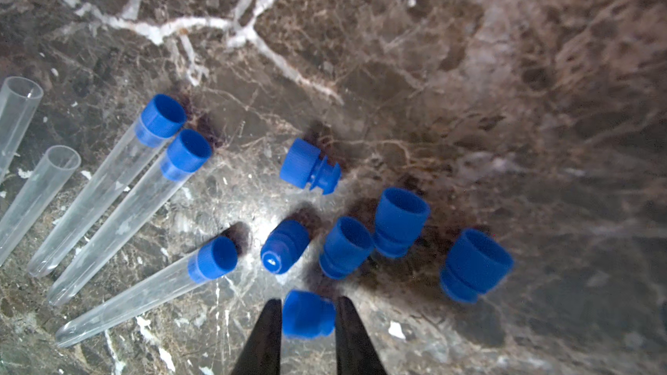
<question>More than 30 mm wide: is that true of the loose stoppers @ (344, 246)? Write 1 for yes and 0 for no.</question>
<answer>0</answer>
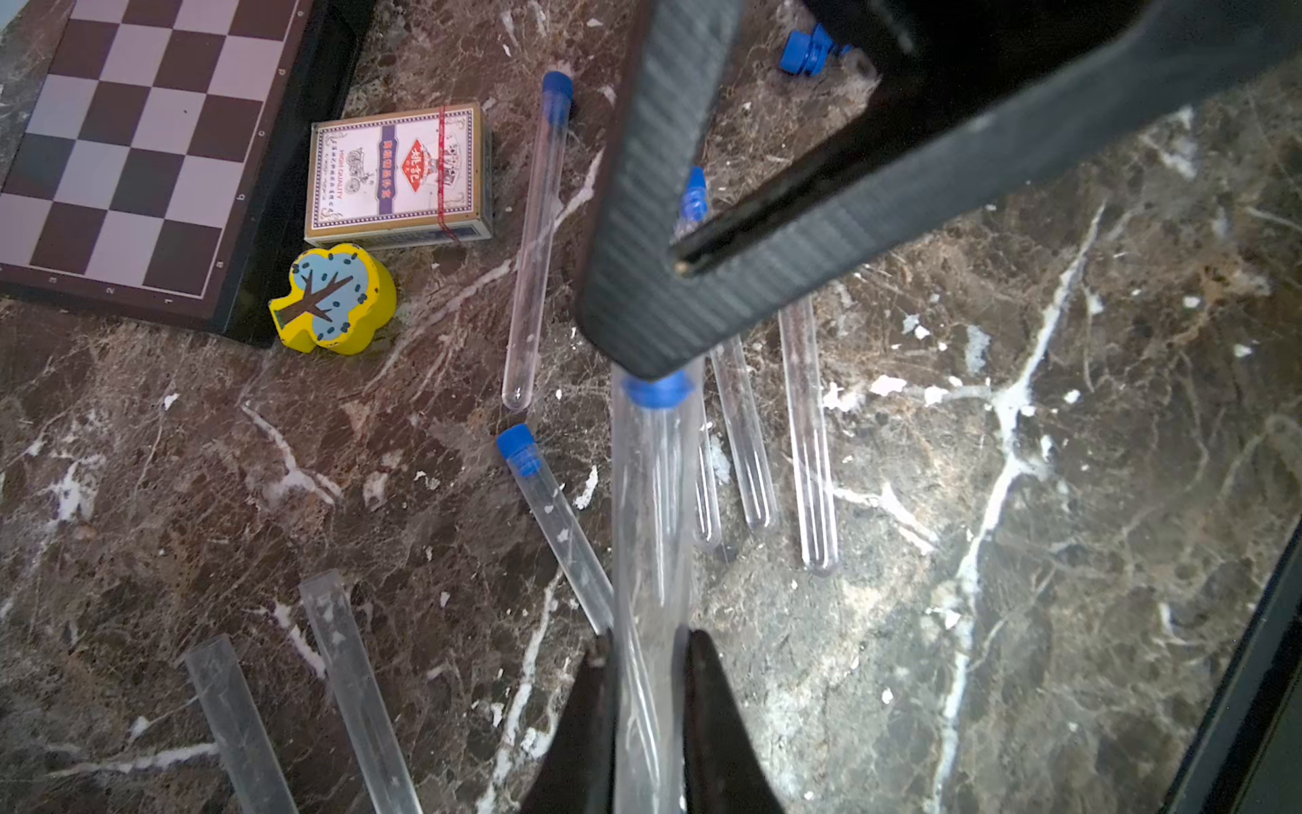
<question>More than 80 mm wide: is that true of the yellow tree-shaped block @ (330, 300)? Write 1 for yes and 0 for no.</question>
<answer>0</answer>
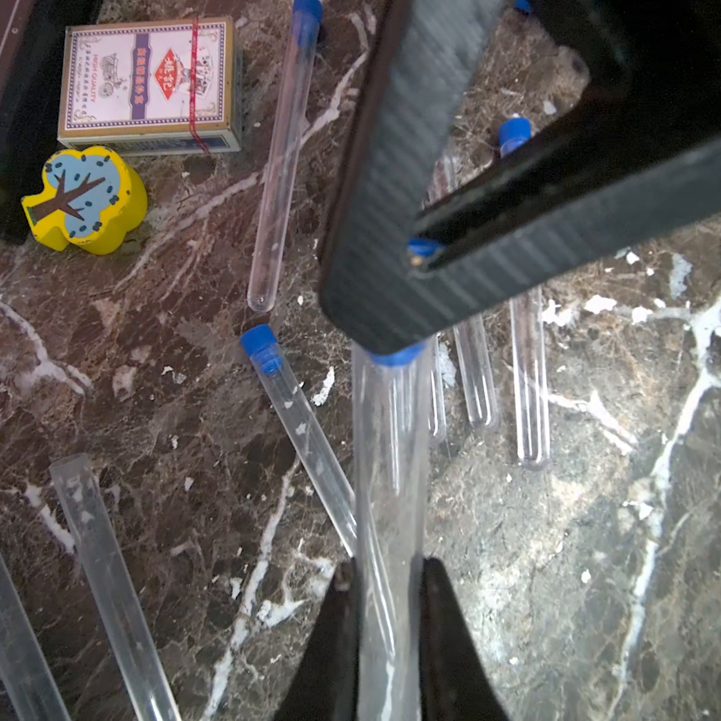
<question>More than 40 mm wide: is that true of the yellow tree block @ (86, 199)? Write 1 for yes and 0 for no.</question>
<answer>1</answer>
